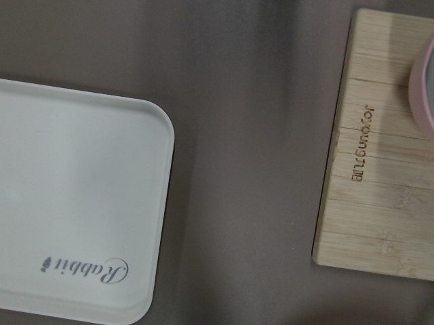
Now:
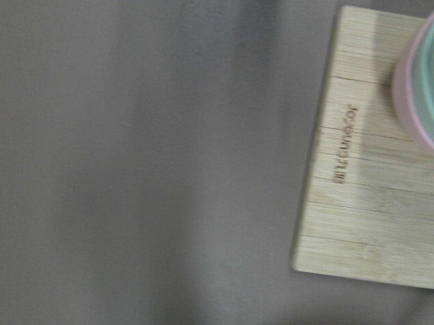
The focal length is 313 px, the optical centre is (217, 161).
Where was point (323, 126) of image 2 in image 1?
[342, 127]
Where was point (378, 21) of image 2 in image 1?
[393, 23]
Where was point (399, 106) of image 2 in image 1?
[416, 107]
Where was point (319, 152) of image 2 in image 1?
[338, 151]
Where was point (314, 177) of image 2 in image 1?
[333, 176]
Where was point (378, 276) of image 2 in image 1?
[396, 270]
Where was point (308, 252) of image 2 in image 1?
[330, 247]
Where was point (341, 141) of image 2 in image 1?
[359, 141]
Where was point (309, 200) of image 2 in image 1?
[329, 198]
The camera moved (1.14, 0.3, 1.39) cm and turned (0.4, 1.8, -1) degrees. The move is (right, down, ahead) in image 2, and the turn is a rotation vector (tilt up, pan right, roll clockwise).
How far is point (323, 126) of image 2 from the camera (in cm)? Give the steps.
Same point in image 1: (342, 127)
Lens distortion: small
Without the rotation = (342, 127) rotated by (-0.4, -1.8, 1) degrees = (331, 132)
Disparity in x = 331 - 323 = 8 px, too small to triangulate
Estimated depth ≈ 27.6 cm
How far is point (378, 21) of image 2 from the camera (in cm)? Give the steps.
Same point in image 1: (393, 23)
Lens distortion: small
Without the rotation = (393, 23) rotated by (-0.4, -1.8, 1) degrees = (382, 31)
Disparity in y = 31 - 21 = 10 px
Pixels from centre = 31 - 161 = -130 px
Depth = (focal length × move down - pixels from centre × move ahead) / disparity = (313 × 0.3 - (-130) × 1.39) / 10 = (93.9 - (-180.7)) / 10 = 274.6 / 10 = 27.5 cm
